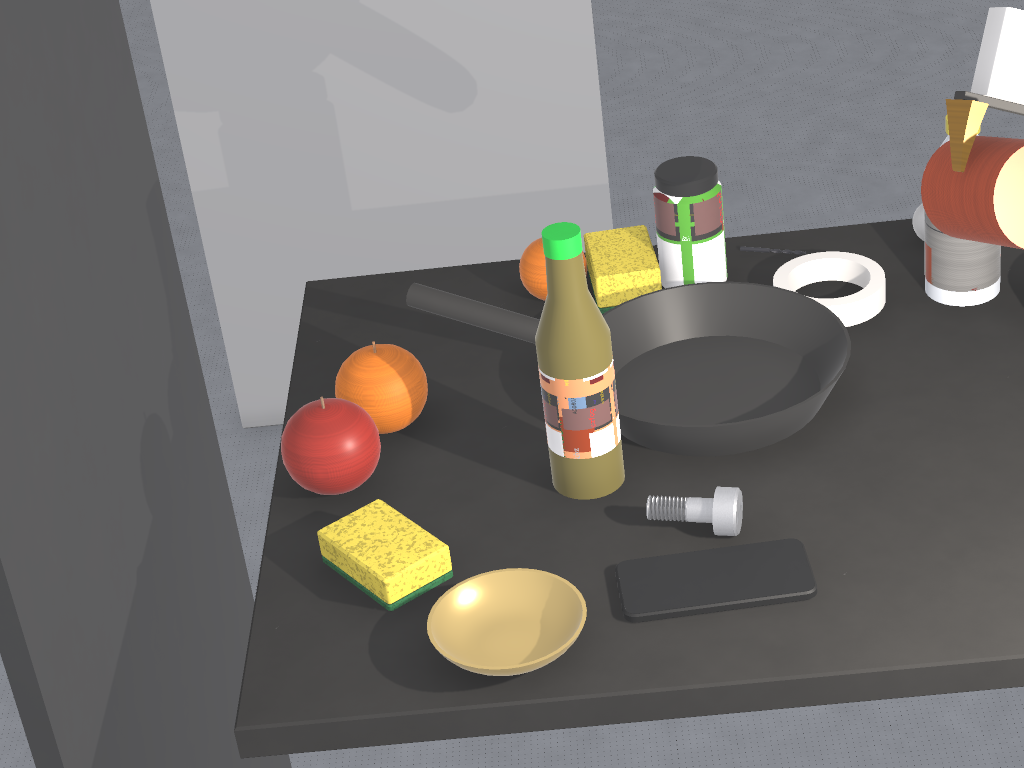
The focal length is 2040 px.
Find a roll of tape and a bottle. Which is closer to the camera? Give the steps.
Roll of tape: at (838, 271), depth ≈ 190.9 cm
Bottle: at (577, 375), depth ≈ 159.5 cm
Comparison: 159.5 < 190.9
Closer: bottle
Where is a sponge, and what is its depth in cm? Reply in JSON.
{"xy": [621, 265], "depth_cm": 190.5}
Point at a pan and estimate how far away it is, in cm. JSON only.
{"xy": [700, 361], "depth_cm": 181.2}
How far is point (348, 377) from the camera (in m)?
1.741
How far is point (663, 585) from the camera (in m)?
1.536
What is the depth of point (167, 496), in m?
1.885
